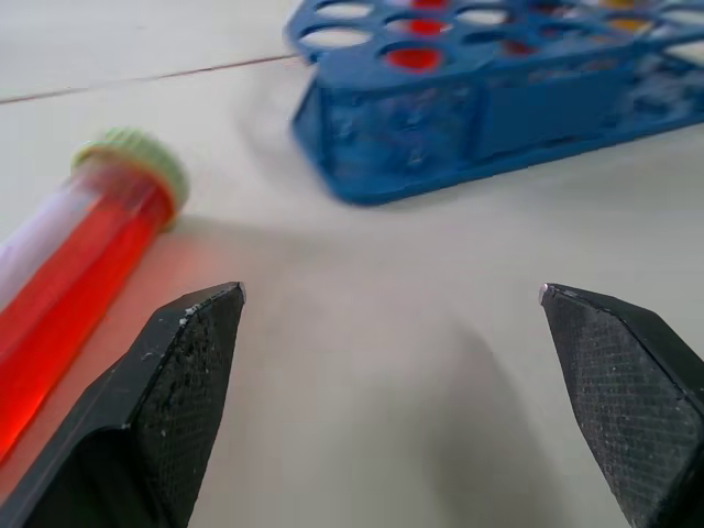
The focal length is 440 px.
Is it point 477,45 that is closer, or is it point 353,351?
point 353,351

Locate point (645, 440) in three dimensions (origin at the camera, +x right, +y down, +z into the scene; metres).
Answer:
(0.044, 0.026, 0.065)

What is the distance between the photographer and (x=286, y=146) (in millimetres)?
191

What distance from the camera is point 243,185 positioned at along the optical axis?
6.70 inches

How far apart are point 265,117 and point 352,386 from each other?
145 mm

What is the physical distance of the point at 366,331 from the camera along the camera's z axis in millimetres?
122

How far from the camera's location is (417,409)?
0.351 feet

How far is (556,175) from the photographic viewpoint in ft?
0.60

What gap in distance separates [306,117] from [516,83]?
8.9 centimetres

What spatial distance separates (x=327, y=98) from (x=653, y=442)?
0.434 feet

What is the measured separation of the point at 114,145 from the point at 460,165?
123mm

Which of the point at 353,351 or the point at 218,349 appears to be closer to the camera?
the point at 218,349

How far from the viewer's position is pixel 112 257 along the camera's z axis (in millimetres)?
123

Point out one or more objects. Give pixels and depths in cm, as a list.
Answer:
- table (386, 363): 11.6 cm
- red tube (77, 260): 11.4 cm
- rack (485, 100): 15.9 cm

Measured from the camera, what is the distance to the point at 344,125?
0.604ft

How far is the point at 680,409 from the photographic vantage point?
5.8cm

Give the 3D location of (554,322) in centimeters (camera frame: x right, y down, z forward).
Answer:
(4.4, 1.3, 9.4)

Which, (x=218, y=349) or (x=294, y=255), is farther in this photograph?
(x=294, y=255)
